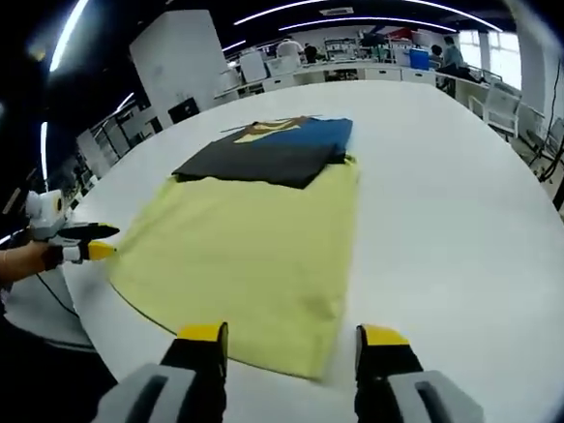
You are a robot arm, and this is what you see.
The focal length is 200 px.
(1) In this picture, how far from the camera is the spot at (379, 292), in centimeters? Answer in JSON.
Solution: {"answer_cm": 12.0}
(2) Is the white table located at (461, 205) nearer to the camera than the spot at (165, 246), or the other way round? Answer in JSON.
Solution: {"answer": "white table located at (461, 205)"}
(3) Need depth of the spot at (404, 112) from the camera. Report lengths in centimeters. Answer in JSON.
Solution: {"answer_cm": 36.4}
